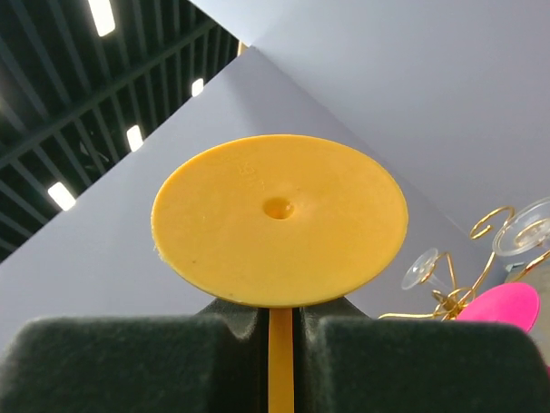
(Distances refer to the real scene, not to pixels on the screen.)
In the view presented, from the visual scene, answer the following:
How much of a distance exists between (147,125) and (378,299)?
8.938 ft

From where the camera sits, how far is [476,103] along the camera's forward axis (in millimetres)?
678

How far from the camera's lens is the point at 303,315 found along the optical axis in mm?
79

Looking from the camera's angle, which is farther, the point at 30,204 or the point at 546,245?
the point at 30,204

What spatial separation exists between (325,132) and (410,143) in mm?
222

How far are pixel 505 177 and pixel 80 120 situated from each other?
245.4cm

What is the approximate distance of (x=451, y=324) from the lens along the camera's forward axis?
34mm

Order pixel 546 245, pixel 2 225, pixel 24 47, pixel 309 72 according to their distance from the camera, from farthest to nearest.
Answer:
pixel 2 225 > pixel 24 47 > pixel 309 72 > pixel 546 245

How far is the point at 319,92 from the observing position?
946 mm

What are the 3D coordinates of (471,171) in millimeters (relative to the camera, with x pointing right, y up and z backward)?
(448, 81, -797)

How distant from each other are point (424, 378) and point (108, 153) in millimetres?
3205

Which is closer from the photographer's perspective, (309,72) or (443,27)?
(443,27)

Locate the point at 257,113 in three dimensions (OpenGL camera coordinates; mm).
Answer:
(-46, 241, -938)

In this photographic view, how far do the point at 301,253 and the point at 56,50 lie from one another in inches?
93.28

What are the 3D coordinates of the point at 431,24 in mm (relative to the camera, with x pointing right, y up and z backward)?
(280, 325, -632)

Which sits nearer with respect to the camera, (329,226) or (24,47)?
(329,226)

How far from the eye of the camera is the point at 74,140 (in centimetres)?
249.6

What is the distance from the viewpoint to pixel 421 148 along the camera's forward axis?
850 mm

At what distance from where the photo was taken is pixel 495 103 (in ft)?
2.14

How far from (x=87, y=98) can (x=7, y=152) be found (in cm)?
54.6

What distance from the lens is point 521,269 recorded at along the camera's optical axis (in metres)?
0.86

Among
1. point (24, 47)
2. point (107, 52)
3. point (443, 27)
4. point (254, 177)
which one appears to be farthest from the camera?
point (107, 52)

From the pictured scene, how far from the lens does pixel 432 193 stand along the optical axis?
93.3 centimetres
